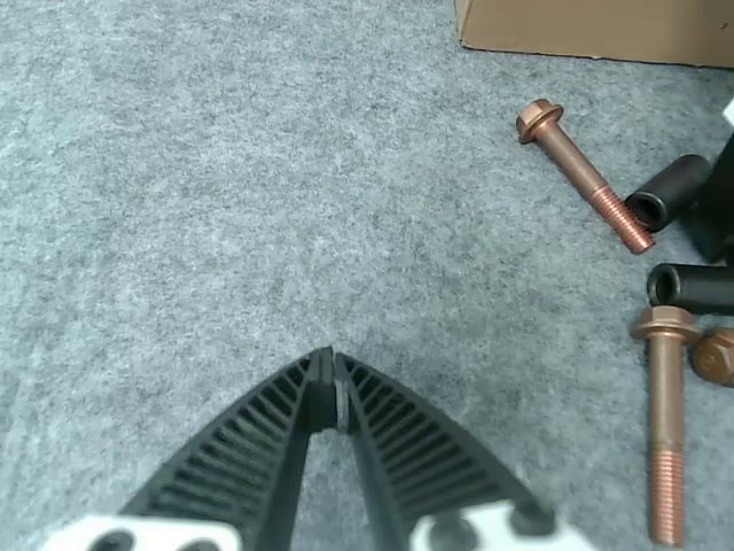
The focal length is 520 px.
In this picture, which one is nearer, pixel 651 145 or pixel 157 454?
pixel 157 454

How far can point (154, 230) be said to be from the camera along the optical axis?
19.2 cm

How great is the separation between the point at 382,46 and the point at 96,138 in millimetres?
133

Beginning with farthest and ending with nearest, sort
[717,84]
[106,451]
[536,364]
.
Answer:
1. [717,84]
2. [536,364]
3. [106,451]

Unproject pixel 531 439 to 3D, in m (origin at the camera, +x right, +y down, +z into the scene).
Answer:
(0.054, 0.053, 0.168)

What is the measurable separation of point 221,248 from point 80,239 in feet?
0.165

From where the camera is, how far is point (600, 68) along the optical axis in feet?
0.825

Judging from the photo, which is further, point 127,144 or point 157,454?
point 127,144

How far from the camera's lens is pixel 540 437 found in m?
0.168

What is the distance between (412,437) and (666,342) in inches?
4.82

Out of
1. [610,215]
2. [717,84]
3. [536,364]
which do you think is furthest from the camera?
[717,84]

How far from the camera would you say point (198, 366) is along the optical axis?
0.171 m

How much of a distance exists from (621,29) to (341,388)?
22.3 cm

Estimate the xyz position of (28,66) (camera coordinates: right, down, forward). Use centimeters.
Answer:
(-14.7, -9.1, 22.5)

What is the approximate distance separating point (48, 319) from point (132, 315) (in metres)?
0.027

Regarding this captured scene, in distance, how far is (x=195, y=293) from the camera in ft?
0.598

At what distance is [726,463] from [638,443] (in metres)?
0.030

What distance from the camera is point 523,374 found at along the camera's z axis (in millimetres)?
178

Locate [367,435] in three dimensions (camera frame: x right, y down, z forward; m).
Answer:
(0.000, 0.030, 0.097)

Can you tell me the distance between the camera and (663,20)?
0.766ft

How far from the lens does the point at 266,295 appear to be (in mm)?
184

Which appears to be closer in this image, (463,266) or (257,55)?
(463,266)

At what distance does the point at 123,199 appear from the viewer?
0.197 m
